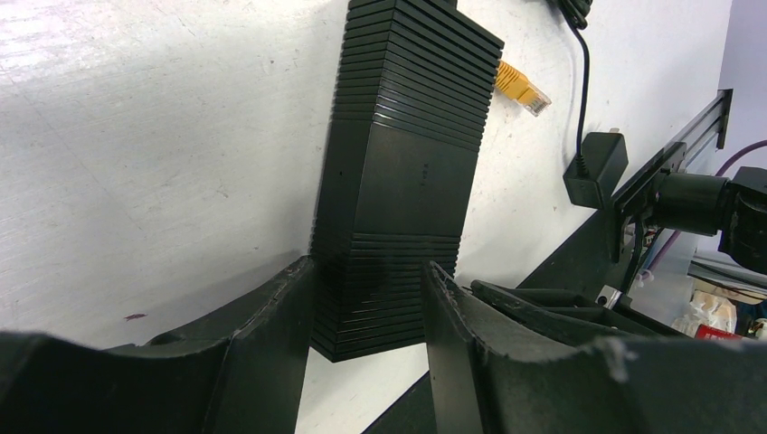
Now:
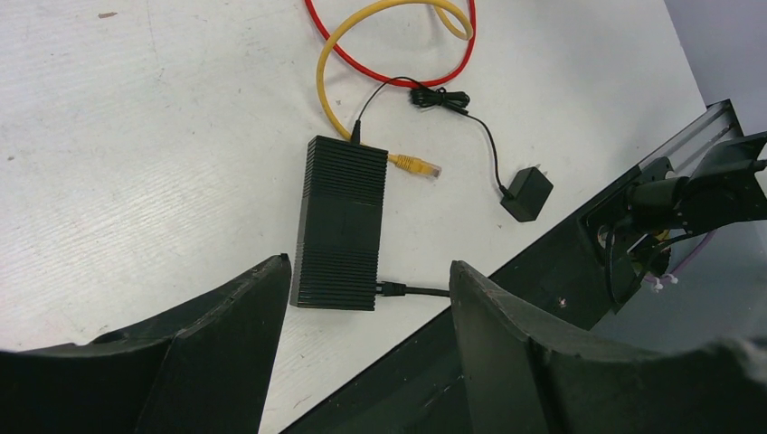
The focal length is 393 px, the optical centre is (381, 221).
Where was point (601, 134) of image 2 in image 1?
[656, 102]
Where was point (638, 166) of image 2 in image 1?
[663, 150]
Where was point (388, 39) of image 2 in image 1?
out of view
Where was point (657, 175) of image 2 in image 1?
[675, 163]
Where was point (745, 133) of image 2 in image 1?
[727, 130]
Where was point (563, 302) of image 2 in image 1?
hidden
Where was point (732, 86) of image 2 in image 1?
[743, 76]
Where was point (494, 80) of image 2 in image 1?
out of view
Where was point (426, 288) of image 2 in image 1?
hidden
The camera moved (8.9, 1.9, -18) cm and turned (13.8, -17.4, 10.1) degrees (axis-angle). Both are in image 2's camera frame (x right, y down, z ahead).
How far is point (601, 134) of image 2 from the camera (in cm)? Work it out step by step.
Same point in image 1: (656, 102)
Lens distortion: small
With the camera's turn undone = (656, 102) rotated by (-13.8, 17.4, -10.1) degrees = (831, 111)
Parallax in x = 831 - 601 = 230 px
Pixels from centre = 831 - 381 = 450 px
Depth = (focal length * move right - pixels from centre * move ahead) / parallax = (393 * 8.9 - 450 * (-18)) / 230 = (3497.7 - (-8100)) / 230 = 11597.7 / 230 = 50.4 cm
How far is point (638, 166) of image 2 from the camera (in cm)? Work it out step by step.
Same point in image 1: (663, 150)
Lens distortion: small
With the camera's turn undone = (663, 150) rotated by (-13.8, 17.4, -10.1) degrees = (869, 163)
Parallax in x = 869 - 638 = 231 px
Pixels from centre = 869 - 381 = 488 px
Depth = (focal length * move right - pixels from centre * move ahead) / parallax = (393 * 8.9 - 488 * (-18)) / 231 = (3497.7 - (-8784)) / 231 = 12281.7 / 231 = 53.2 cm
